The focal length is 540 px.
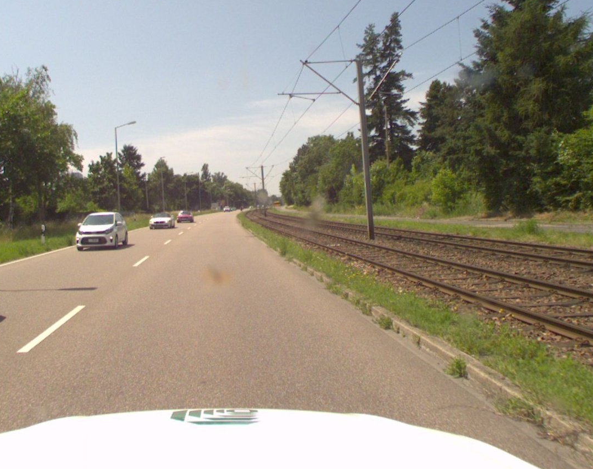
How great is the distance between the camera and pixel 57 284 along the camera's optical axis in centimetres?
1033

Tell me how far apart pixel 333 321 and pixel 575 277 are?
16.3 ft

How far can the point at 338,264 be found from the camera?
12688 mm

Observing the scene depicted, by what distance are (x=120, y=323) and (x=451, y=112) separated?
66.7 meters

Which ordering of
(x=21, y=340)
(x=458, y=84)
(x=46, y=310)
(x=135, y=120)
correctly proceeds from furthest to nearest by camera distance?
(x=458, y=84) → (x=135, y=120) → (x=46, y=310) → (x=21, y=340)

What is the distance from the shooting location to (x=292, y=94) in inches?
840

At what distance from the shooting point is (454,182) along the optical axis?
42.6 m

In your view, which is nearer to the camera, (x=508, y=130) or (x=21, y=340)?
(x=21, y=340)

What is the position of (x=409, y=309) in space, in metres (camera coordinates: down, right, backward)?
(0.93, 1.35, -7.25)

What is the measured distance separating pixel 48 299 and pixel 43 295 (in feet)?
1.61

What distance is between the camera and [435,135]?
6998 cm

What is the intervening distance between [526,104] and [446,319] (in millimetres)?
27724

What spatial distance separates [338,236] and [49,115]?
27.1 meters

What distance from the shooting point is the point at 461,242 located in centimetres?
1694

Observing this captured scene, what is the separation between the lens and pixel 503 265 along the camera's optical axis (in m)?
12.1

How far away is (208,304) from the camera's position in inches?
326

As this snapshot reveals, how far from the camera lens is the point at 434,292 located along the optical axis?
9.24 m

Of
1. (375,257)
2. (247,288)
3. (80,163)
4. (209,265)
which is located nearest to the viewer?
(247,288)

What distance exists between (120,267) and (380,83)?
13640 mm

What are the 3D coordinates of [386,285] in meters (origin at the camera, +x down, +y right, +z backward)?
(0.82, 1.38, -9.31)

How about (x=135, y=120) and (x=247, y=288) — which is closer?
(x=247, y=288)

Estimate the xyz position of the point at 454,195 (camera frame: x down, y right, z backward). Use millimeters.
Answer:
(-2993, 11369, -43118)
